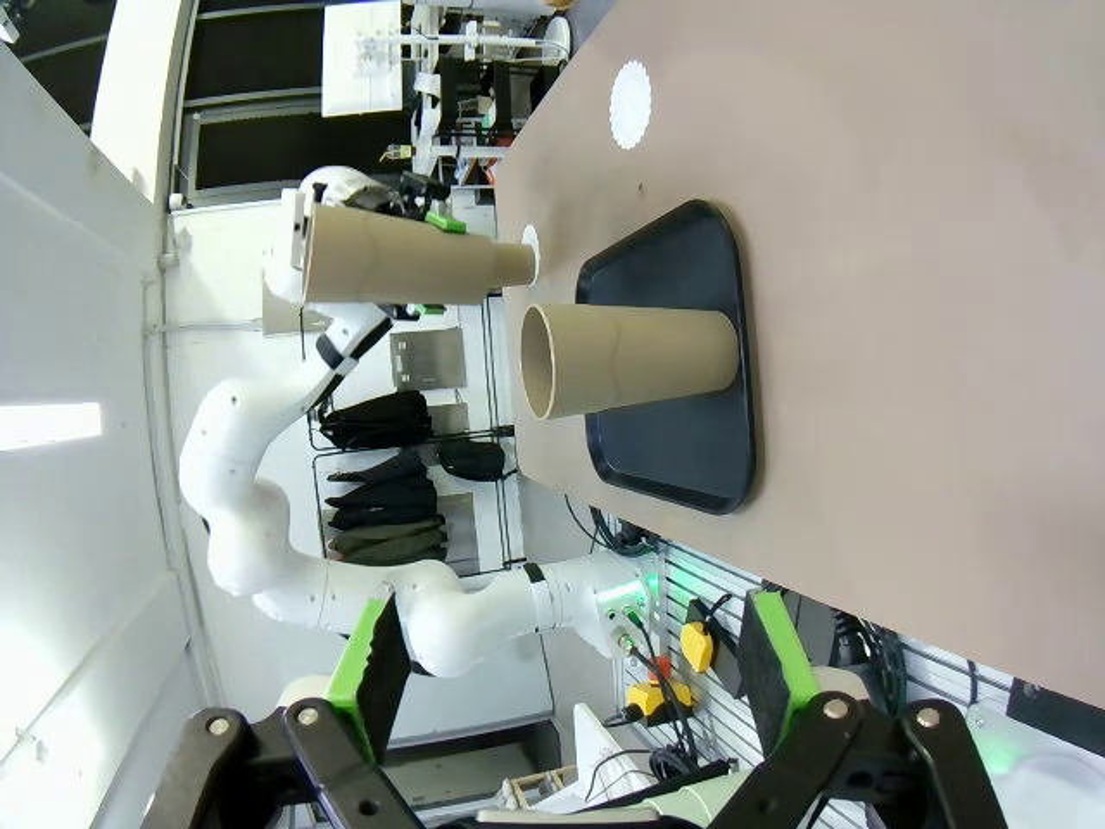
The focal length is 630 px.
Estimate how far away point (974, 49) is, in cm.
22.7
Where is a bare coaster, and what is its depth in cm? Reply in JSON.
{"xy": [632, 104], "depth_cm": 59.2}
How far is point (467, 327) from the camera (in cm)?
424.8
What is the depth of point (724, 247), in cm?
47.7
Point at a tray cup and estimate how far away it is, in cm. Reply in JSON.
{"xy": [631, 360], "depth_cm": 44.2}
